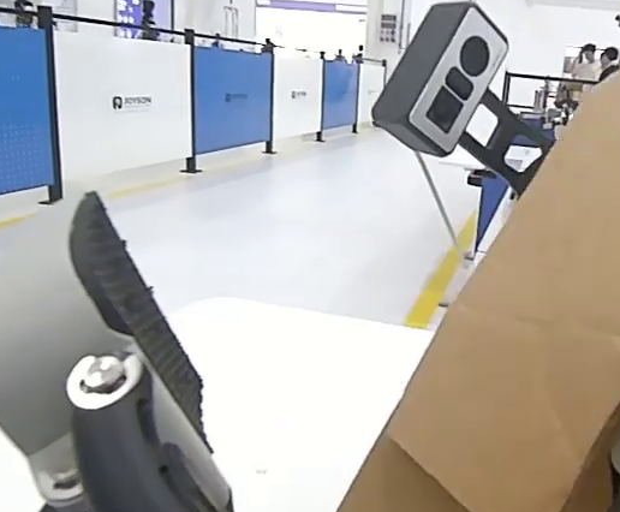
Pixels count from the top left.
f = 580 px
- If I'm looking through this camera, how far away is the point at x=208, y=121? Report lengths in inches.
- 191.0 in from the camera.
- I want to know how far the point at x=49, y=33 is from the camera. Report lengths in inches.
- The depth is 135.4 in.
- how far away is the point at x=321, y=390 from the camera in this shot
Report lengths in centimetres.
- Somewhere near 59.0 cm.
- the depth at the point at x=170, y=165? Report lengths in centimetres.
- Its depth is about 487.5 cm.
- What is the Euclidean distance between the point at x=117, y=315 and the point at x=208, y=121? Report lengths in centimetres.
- My estimate is 494.0 cm.
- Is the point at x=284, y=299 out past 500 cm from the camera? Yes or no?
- No.
